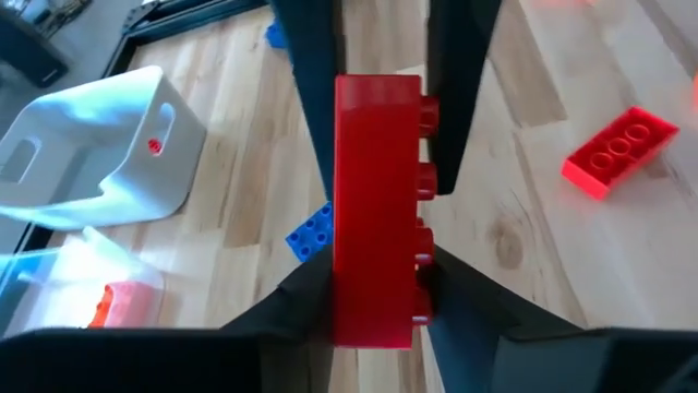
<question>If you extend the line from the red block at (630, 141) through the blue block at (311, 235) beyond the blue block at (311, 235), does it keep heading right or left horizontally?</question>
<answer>Left.</answer>
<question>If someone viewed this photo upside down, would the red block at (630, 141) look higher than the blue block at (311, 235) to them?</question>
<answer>No.</answer>
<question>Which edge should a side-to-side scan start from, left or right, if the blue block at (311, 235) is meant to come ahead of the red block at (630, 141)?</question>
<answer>Left.</answer>
